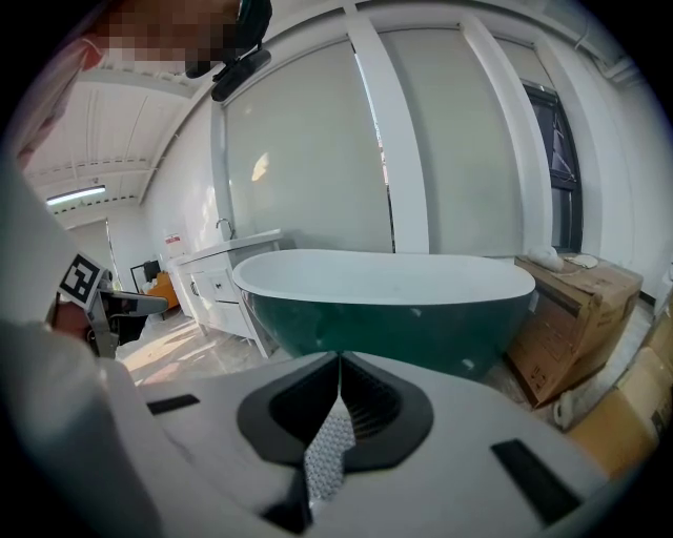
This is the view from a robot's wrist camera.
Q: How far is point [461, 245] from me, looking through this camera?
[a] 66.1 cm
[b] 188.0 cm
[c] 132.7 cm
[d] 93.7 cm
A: d
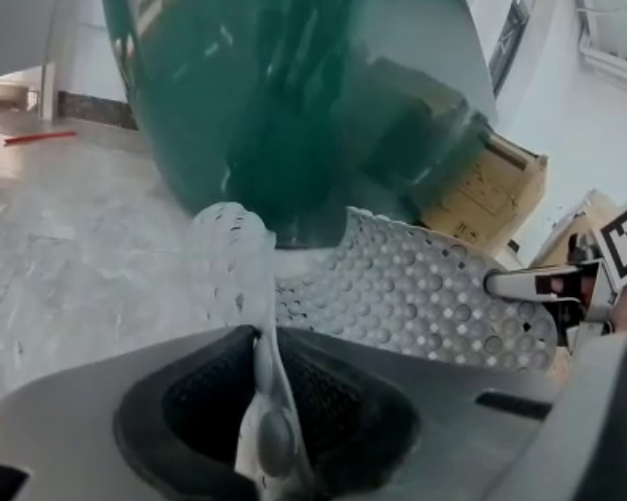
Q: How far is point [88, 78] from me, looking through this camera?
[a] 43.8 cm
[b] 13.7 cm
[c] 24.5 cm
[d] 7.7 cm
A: a
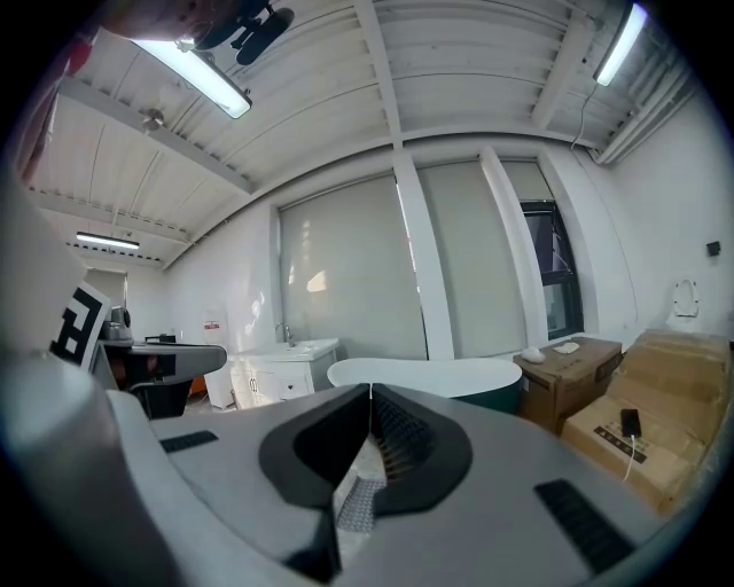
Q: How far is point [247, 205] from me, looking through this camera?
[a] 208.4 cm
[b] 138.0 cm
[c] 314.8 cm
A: a
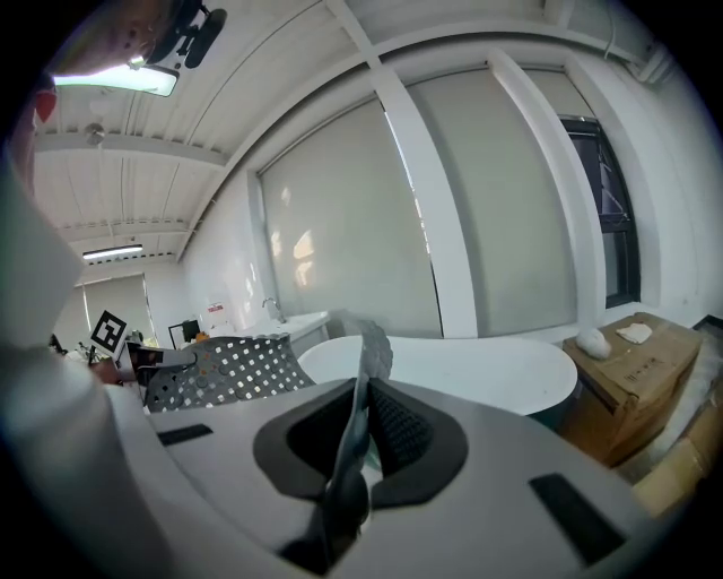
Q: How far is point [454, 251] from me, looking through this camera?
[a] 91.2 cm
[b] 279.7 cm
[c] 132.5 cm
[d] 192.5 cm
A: a
